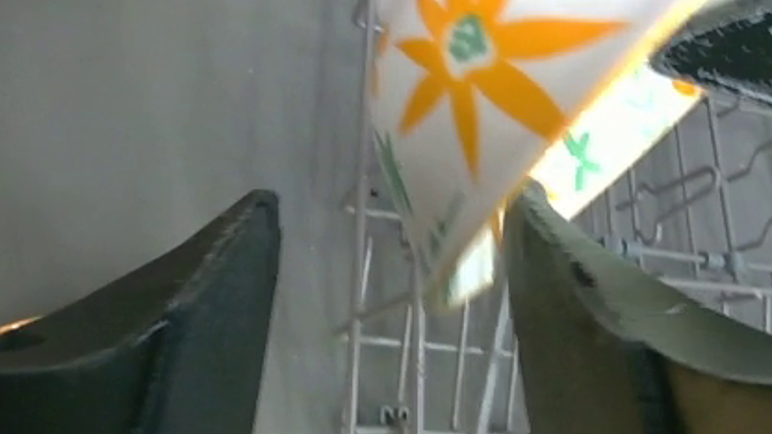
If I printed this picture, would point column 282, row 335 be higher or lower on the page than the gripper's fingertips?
Point column 282, row 335 is lower in the picture.
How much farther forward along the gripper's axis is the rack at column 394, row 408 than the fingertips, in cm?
4.3 centimeters more.
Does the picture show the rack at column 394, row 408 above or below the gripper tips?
In the picture, the rack at column 394, row 408 is below the gripper tips.
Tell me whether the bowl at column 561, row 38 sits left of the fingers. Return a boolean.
false
